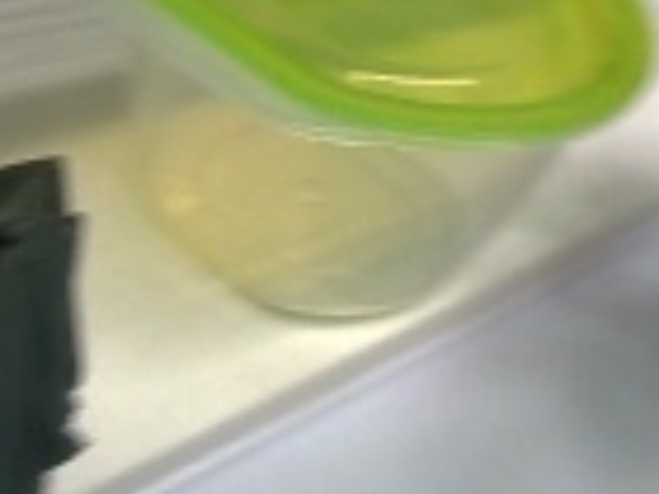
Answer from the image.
Query: Depth to the spot at pixel (289, 96), please.
Result: 6.1 inches
Query: Please report the distance between the lens and the spot at pixel (336, 105).
Result: 6.1 inches
Query: Roughly how far is the spot at pixel (289, 96) from the spot at pixel (642, 270) in the actual scene?
Result: 5.6 inches
